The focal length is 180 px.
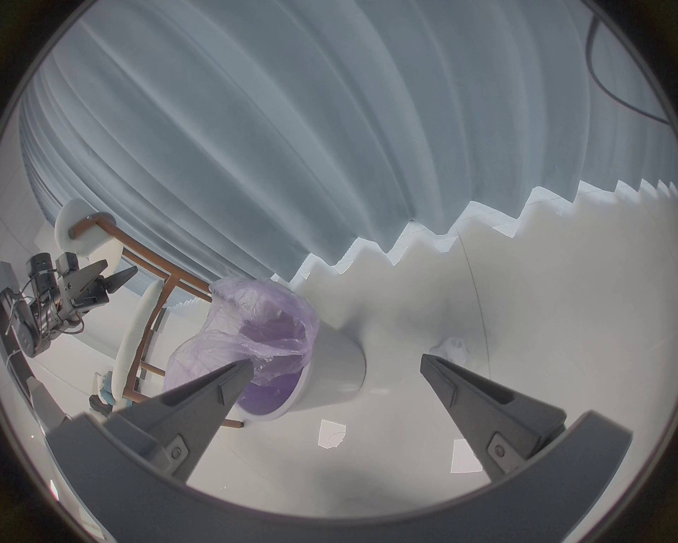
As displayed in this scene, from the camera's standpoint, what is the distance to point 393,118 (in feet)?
0.82

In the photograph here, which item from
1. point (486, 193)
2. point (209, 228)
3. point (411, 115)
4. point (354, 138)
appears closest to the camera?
point (411, 115)

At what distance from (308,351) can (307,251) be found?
54.0 centimetres

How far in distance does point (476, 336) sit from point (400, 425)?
0.23 meters

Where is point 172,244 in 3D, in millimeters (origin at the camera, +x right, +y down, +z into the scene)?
(-737, -128, 632)

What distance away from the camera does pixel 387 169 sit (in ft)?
1.25

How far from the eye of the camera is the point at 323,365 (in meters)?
0.25

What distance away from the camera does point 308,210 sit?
0.48 meters

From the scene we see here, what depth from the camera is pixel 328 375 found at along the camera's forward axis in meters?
0.26

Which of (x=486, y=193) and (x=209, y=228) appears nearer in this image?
(x=486, y=193)

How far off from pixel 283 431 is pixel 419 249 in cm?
63.3

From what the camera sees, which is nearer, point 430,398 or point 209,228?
point 430,398

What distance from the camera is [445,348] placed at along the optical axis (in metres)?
0.30

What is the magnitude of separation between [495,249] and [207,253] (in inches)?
38.78

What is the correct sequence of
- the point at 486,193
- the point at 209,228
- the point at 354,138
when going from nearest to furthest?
the point at 354,138 → the point at 486,193 → the point at 209,228

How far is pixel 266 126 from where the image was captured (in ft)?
1.07

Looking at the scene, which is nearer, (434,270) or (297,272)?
(434,270)

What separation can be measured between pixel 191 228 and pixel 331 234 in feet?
1.68

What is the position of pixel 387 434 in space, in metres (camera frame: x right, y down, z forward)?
(0.101, 0.325, 0.284)

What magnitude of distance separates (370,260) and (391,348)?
0.27 metres

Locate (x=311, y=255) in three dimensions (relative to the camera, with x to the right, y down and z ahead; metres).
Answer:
(-0.109, -0.073, 0.741)

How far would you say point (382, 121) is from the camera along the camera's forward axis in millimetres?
274

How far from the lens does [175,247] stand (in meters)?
0.65
